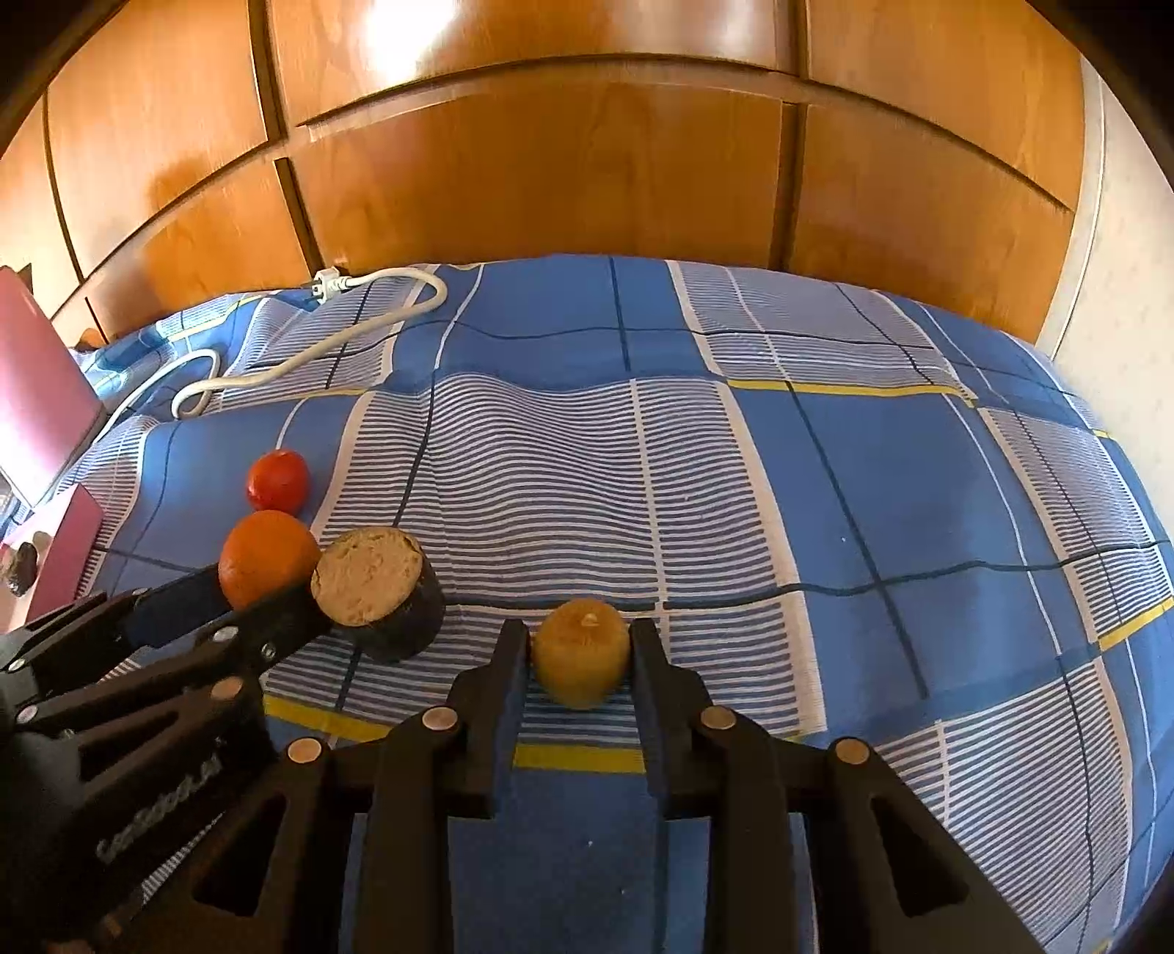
(1) Which way, right or left in the camera view, would the kiwi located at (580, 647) need to slide to close the horizontal gap with the red tomato located at (279, 478)?
1) right
2) left
Solution: 2
(2) If you spun the picture half a turn, which of the kiwi or the red tomato located at (279, 478) would sit lower in the frame?
1) the kiwi
2) the red tomato
Solution: 2
(3) Would a rightward swipe starting at the red tomato located at (279, 478), as seen by the camera, head toward the kiwi?
1) no
2) yes
Solution: 2
(4) With scissors working up from the picture's bottom, which of the red tomato located at (279, 478) or the kiwi do they reach first?
1) the kiwi
2) the red tomato
Solution: 1
